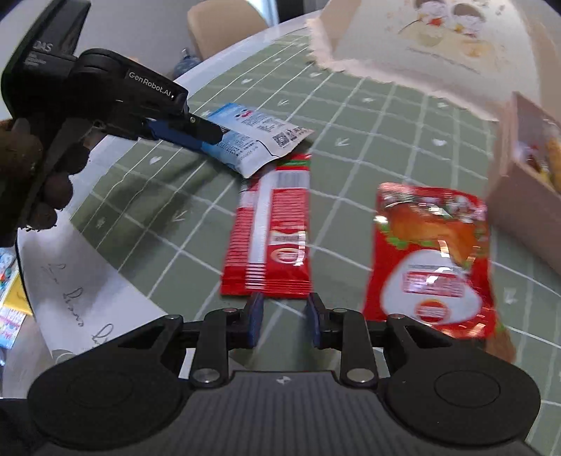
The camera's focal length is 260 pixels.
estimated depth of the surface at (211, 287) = 18.2 cm
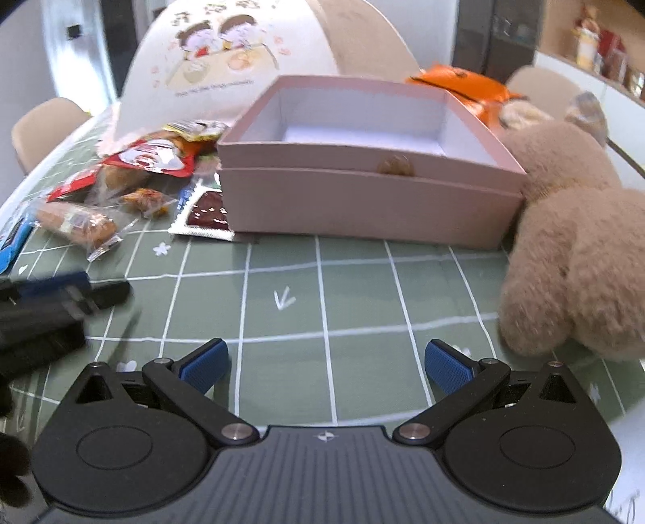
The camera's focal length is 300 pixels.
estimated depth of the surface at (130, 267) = 19.1 cm
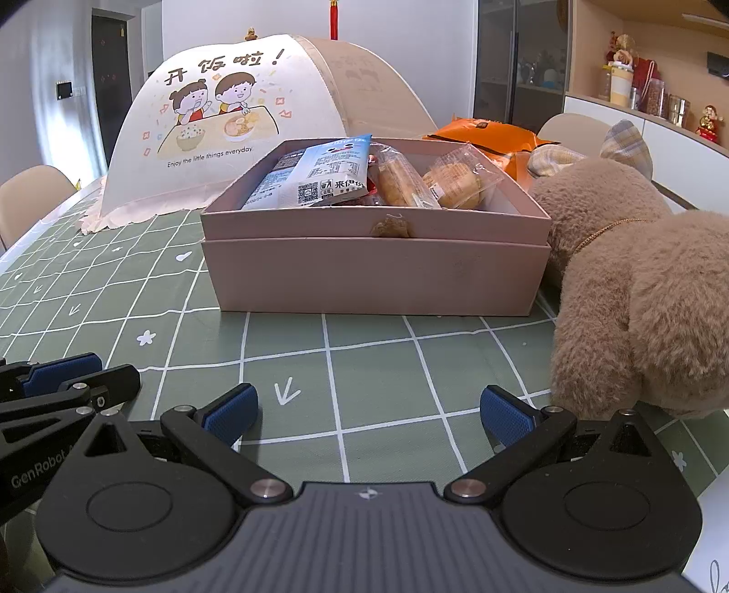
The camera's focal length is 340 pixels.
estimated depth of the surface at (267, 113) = 35.7 cm
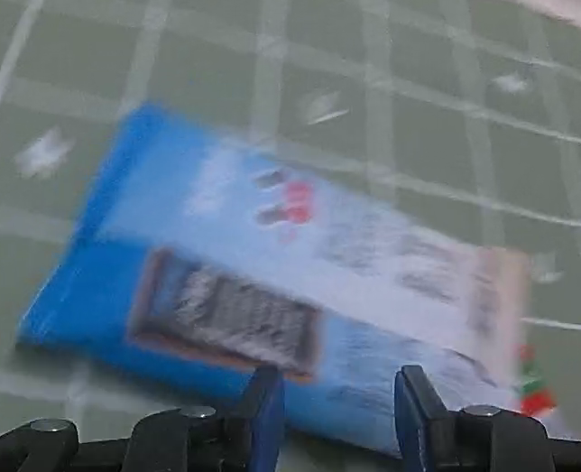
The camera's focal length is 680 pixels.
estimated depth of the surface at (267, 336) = 18.7 cm
